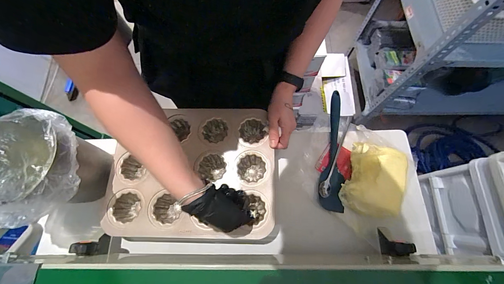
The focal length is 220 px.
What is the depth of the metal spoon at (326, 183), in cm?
46.6
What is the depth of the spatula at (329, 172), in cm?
47.7
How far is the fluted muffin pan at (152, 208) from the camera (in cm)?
44.7
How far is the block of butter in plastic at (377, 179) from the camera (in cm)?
42.2
